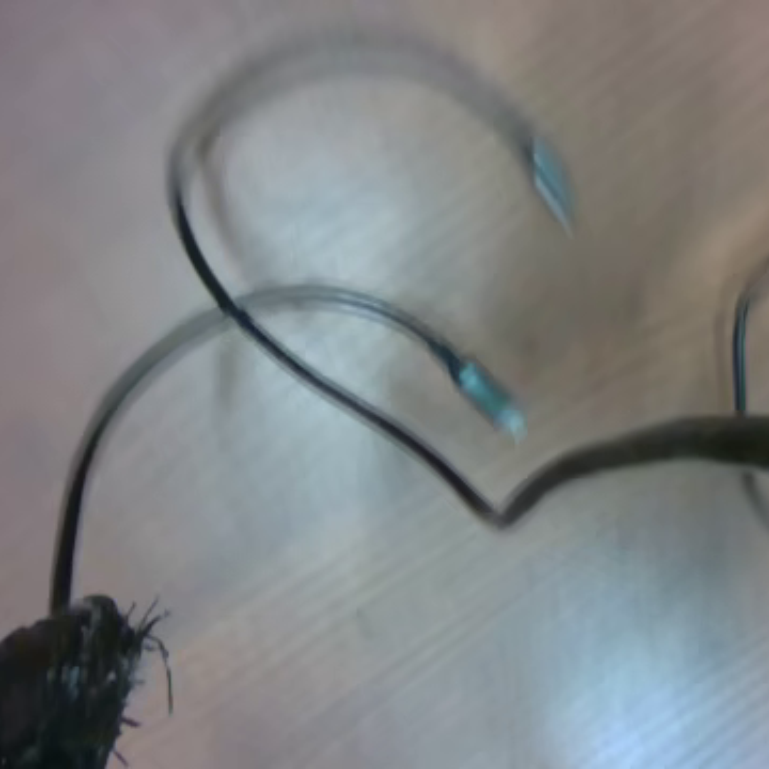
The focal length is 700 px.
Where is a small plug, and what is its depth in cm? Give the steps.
Location: (485, 394)
Edge pixels: (460, 367), (525, 432)
Size in pixels = √((525 − 460)² + (432 − 367)²) = 92 px
Physical size ≈ 4.1 cm
Distance = focal length × physical size / size in pixels = 700 × 4.1 / 92 = 31.2 cm
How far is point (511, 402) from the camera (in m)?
0.31
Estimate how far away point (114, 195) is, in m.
0.29
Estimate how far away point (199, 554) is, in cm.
31.2
